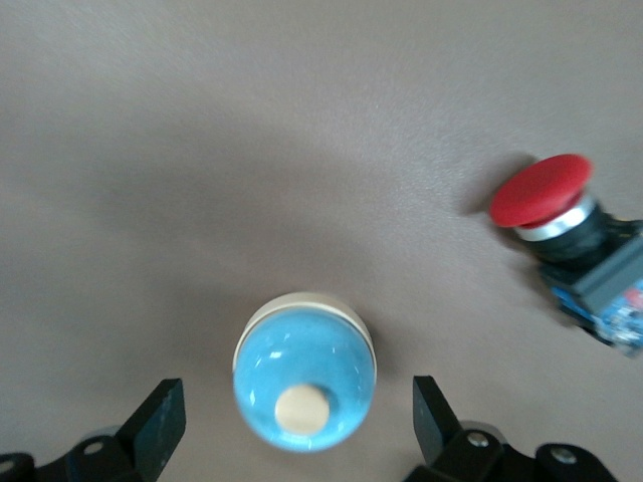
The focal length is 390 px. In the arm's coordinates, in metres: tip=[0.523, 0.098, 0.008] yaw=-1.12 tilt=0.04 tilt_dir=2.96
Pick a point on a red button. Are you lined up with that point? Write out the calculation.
Red button: pixel (543, 192)
Going straight down, the gripper lands at: (298, 384)
Gap right in the image ~ 0.092 m
Gap up in the image ~ 0.080 m
Image right, in the arm's axes = (cos(yaw), sin(yaw)) = (cos(-1.12), sin(-1.12)) = (0.436, -0.900)
Image up, in the arm's axes = (-sin(yaw), cos(yaw)) = (0.900, 0.436)
Move = gap right * image right + gap up * image up = 0.092 * (0.436, -0.900) + 0.080 * (0.900, 0.436) = (0.112, -0.048) m
Goal = tip + move = (0.523, 0.098) + (0.112, -0.048) = (0.635, 0.050) m
Length of the move = sqrt(0.112**2 + (-0.048)**2) = 0.122 m
Lined up (within 0.02 m)? 0.122 >= 0.02, so no
